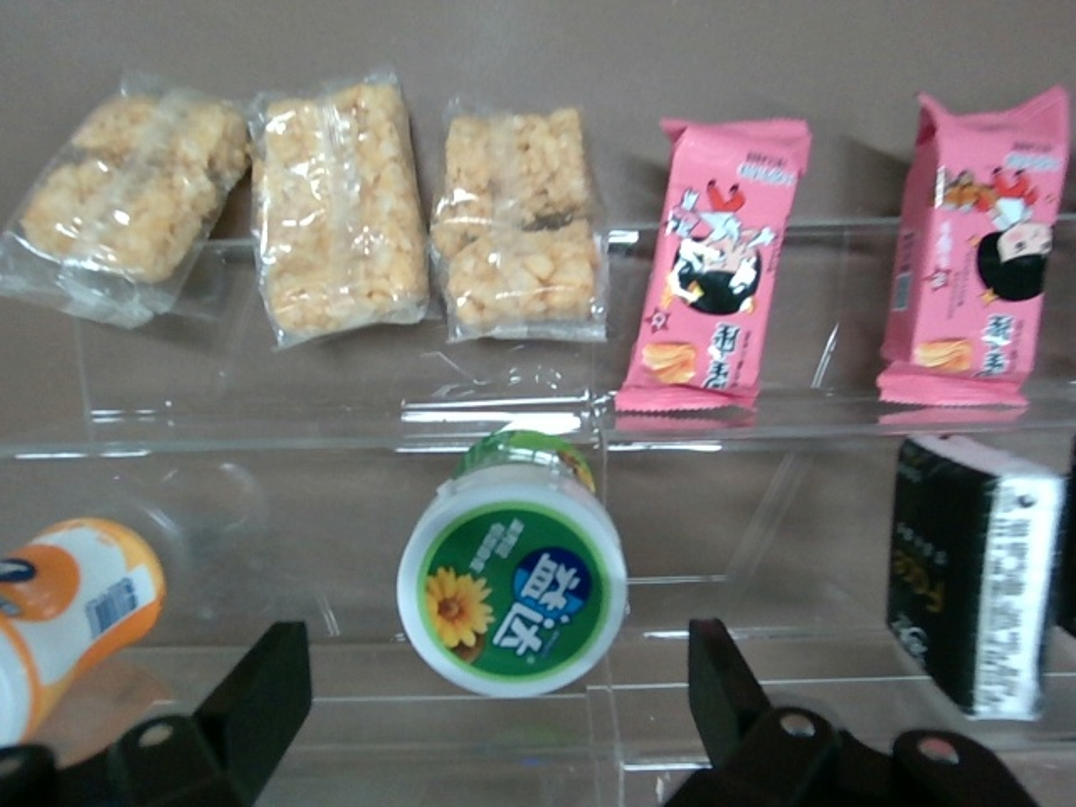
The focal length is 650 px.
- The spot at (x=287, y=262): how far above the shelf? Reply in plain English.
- Measured up from the shelf, the spot at (x=287, y=262) is at 1.5 inches.
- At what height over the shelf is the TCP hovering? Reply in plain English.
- The fingertips are 6.6 inches off the shelf.
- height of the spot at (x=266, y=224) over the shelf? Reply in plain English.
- Measured up from the shelf, the spot at (x=266, y=224) is at 1.3 inches.
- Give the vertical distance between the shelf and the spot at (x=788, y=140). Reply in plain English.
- The spot at (x=788, y=140) is 2.2 inches above the shelf.
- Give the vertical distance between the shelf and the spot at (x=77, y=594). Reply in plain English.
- The spot at (x=77, y=594) is 4.9 inches above the shelf.
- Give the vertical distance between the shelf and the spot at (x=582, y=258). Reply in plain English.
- Relative to the shelf, the height of the spot at (x=582, y=258) is 2.1 inches.
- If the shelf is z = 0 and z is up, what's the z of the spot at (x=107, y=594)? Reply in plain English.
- Measured up from the shelf, the spot at (x=107, y=594) is at 4.5 inches.
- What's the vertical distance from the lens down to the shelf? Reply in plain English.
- The lens's height over the shelf is 12.5 inches.
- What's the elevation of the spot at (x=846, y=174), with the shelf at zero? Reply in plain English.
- Measured up from the shelf, the spot at (x=846, y=174) is at 0.0 inches.
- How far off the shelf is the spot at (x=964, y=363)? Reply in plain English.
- Relative to the shelf, the height of the spot at (x=964, y=363) is 2.6 inches.
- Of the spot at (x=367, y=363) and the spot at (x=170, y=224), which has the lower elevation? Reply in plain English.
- The one that's lower is the spot at (x=367, y=363).
